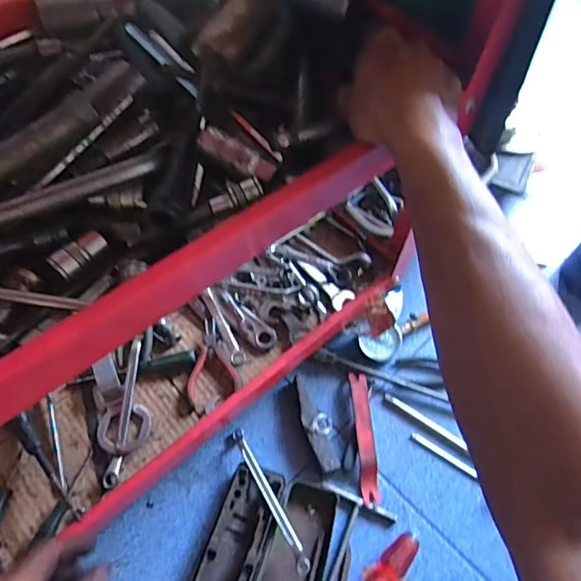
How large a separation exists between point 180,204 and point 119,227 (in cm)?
4.6

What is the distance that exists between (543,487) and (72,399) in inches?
21.37

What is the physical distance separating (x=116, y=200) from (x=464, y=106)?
288mm

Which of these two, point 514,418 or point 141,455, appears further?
point 141,455

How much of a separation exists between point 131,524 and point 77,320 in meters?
0.418

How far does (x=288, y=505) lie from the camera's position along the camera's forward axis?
60.0 cm

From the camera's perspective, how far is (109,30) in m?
0.459

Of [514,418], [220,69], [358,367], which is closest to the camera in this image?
[514,418]

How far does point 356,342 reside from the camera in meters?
0.690

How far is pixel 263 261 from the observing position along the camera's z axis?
696 mm

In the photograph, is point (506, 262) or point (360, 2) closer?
point (506, 262)

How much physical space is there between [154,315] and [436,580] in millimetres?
481

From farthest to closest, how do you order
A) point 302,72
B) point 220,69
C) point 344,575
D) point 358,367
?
point 358,367 → point 344,575 → point 302,72 → point 220,69

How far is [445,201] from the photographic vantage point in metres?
0.288

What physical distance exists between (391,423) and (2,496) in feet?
1.533

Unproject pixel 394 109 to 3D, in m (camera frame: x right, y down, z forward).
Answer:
(0.068, -0.118, 0.313)

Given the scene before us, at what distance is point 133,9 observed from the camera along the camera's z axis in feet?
1.556

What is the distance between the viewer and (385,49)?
33.9 centimetres

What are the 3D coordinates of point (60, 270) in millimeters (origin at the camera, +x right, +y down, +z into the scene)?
(-148, -13, 318)

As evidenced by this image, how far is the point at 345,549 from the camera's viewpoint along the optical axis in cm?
57.1

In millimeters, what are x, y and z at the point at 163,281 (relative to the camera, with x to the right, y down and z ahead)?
(-77, -5, 297)

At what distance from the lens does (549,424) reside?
0.788ft

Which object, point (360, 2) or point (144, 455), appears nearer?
point (360, 2)
